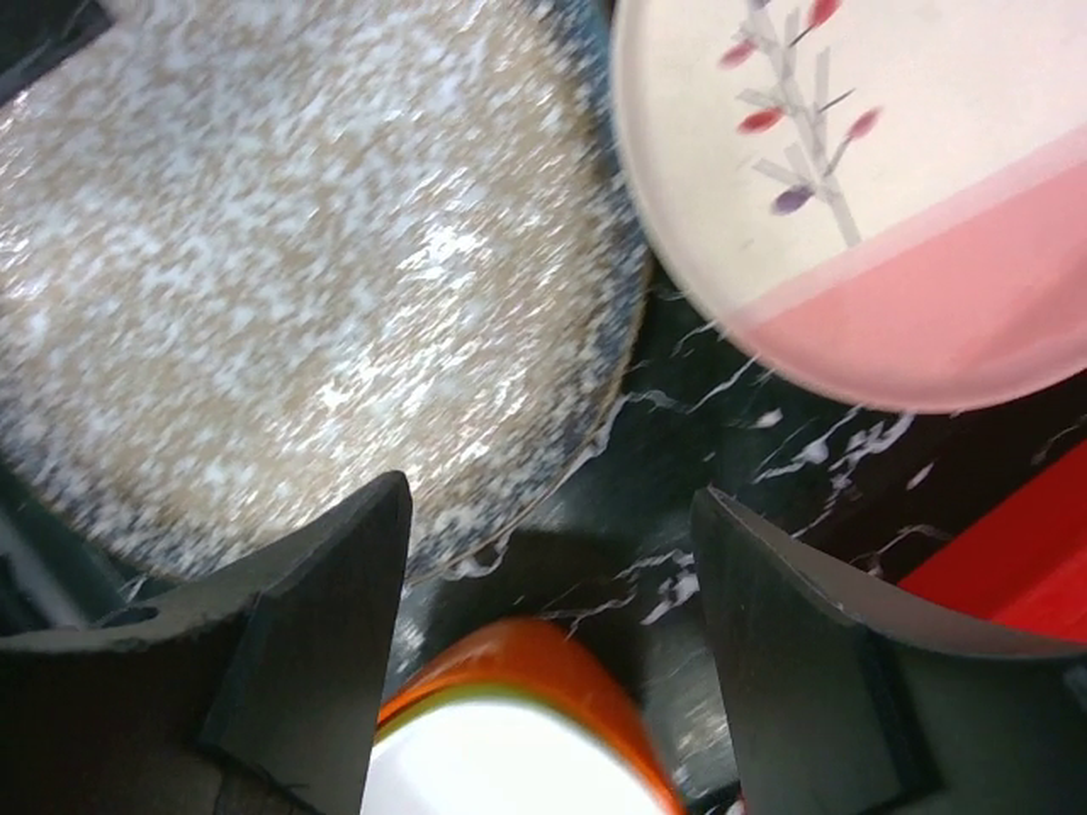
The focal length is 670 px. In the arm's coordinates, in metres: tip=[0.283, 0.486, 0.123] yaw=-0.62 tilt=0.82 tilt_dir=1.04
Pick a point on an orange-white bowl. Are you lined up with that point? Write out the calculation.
Orange-white bowl: at (510, 739)
Going straight down, the gripper lands at: (569, 456)
Gap right in the picture ≈ -0.013 m
Gap up in the picture ≈ -0.072 m
Picture right, in the arm's axes = (cos(yaw), sin(yaw)) = (cos(-0.62), sin(-0.62)) = (0.814, -0.581)
Picture up, in the arm's axes = (-sin(yaw), cos(yaw)) = (0.581, 0.814)
Move = gap right · picture right + gap up · picture up = -0.013 · (0.814, -0.581) + (-0.072) · (0.581, 0.814) = (-0.052, -0.051) m
Target = tip + move = (0.283, 0.486) + (-0.052, -0.051) = (0.231, 0.435) m
Length of the move = √((-0.052)² + (-0.051)²) = 0.073 m
Lined up (within 0.02 m)? 0.073 ≥ 0.02, so no
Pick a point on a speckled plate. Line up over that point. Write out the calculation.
Speckled plate: at (287, 255)
Going straight down, the gripper lands at: (569, 456)
Gap right in the picture ≈ -0.105 m
Gap up in the picture ≈ 0.073 m
Picture right, in the arm's axes = (cos(yaw), sin(yaw)) = (cos(-0.62), sin(-0.62)) = (0.814, -0.581)
Picture up, in the arm's axes = (-sin(yaw), cos(yaw)) = (0.581, 0.814)
Move = gap right · picture right + gap up · picture up = -0.105 · (0.814, -0.581) + 0.073 · (0.581, 0.814) = (-0.043, 0.120) m
Target = tip + move = (0.283, 0.486) + (-0.043, 0.120) = (0.240, 0.606) m
Length of the move = √((-0.043)² + 0.120²) = 0.127 m
Lined up to begin with (within 0.02 m)? 0.127 ≥ 0.02, so no
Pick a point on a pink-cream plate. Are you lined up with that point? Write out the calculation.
Pink-cream plate: at (868, 187)
Going straight down, the gripper lands at: (569, 456)
Gap right in the picture ≈ 0.099 m
Gap up in the picture ≈ 0.088 m
Picture right, in the arm's axes = (cos(yaw), sin(yaw)) = (cos(-0.62), sin(-0.62)) = (0.814, -0.581)
Picture up, in the arm's axes = (-sin(yaw), cos(yaw)) = (0.581, 0.814)
Move = gap right · picture right + gap up · picture up = 0.099 · (0.814, -0.581) + 0.088 · (0.581, 0.814) = (0.132, 0.014) m
Target = tip + move = (0.283, 0.486) + (0.132, 0.014) = (0.415, 0.500) m
Length of the move = √(0.132² + 0.014²) = 0.133 m
Lined up (within 0.02 m)? 0.133 ≥ 0.02, so no
